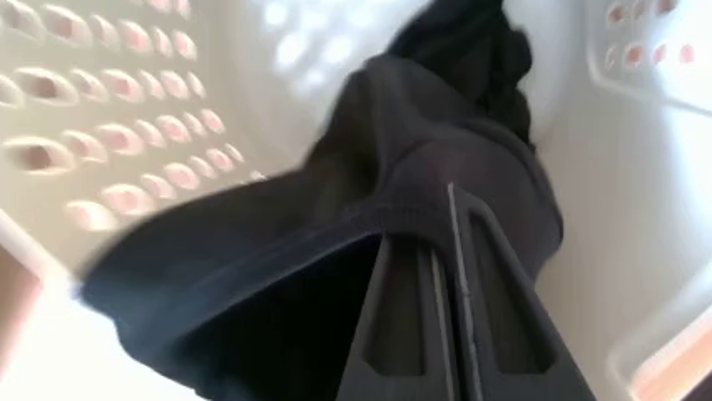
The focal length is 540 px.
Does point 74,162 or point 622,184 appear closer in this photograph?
point 74,162

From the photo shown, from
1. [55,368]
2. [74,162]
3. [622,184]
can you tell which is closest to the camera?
[74,162]

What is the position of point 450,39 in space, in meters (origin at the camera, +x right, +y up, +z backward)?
(0.083, 0.141, -0.476)

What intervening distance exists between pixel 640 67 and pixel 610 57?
4.4cm

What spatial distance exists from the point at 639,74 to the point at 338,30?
263 mm

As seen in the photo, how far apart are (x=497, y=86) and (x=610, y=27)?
10.2cm

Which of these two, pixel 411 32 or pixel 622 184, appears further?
pixel 411 32

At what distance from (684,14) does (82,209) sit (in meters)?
0.364

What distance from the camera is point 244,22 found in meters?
0.499

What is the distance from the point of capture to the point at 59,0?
0.313 m

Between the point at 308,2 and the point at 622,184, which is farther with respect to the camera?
the point at 308,2

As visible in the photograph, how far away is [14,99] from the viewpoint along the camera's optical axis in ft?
0.876

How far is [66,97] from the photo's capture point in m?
0.298

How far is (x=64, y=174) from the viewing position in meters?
0.271

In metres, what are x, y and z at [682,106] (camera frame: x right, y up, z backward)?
(0.203, 0.059, -0.324)

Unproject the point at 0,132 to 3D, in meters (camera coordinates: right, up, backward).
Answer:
(-0.156, 0.030, -0.250)

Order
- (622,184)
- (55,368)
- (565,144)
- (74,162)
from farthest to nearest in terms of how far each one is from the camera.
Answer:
(55,368), (565,144), (622,184), (74,162)

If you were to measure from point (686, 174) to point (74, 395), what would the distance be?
1.996 ft

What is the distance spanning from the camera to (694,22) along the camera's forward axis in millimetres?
320

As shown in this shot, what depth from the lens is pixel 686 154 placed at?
12.04 inches

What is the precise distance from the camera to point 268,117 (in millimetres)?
508

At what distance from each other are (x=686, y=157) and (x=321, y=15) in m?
0.334

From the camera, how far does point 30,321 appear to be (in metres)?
0.568
